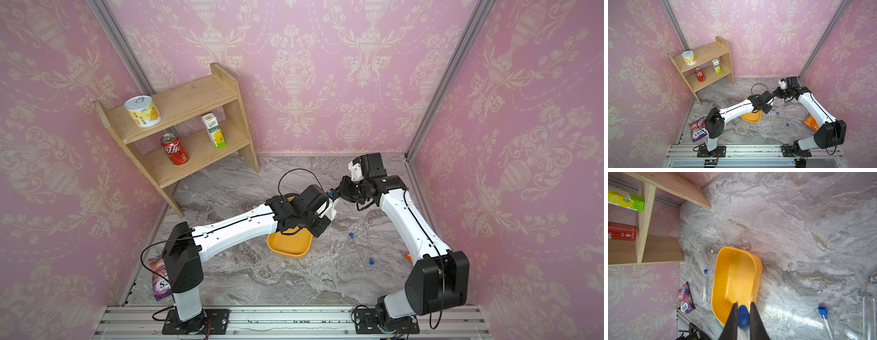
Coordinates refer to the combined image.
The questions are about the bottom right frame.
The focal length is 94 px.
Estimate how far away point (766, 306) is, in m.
0.296
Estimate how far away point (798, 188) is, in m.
0.245
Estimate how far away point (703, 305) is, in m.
0.503
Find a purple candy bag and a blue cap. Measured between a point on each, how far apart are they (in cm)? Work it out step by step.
Purple candy bag: at (685, 300), depth ~ 56.3 cm
Blue cap: at (743, 312), depth ~ 9.3 cm
Gap in the image plane ~ 39.9 cm
Depth gap = 56.3 - 9.3 = 47.0 cm
Total distance = sqrt(gap in the image plane**2 + depth gap**2) = sqrt(39.9**2 + 47.0**2) = 61.7 cm
